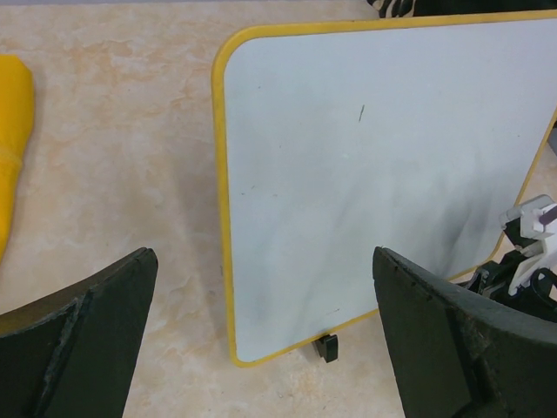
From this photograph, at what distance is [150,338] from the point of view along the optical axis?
1.140 feet

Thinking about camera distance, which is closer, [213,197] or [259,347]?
[259,347]

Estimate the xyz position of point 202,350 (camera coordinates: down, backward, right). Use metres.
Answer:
(0.136, -0.357, -0.073)

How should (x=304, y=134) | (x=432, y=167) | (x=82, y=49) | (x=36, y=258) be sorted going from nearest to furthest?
(x=304, y=134) → (x=432, y=167) → (x=36, y=258) → (x=82, y=49)

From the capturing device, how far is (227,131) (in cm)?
21.1

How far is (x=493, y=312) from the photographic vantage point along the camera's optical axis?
0.276 feet

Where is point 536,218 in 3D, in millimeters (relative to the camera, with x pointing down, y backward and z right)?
(7, -305, 205)

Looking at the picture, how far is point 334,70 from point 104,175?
28.3 centimetres

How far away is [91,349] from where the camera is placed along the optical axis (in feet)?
0.31

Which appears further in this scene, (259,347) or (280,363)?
(280,363)

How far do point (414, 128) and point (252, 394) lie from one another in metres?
0.28

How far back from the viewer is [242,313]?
293 millimetres

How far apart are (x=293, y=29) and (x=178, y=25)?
1.258ft

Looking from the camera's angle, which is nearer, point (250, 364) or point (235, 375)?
point (250, 364)

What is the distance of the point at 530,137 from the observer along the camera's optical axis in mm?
368

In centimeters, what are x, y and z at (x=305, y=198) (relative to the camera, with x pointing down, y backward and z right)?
(-0.7, -26.5, 1.8)

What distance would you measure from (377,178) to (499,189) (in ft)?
0.60

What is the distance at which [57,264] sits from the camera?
0.35m

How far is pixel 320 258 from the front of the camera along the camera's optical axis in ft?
1.01

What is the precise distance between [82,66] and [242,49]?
13.69 inches

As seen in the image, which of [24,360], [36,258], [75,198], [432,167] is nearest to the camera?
[24,360]

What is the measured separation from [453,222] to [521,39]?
0.559 ft

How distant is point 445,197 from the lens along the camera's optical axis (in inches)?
13.96
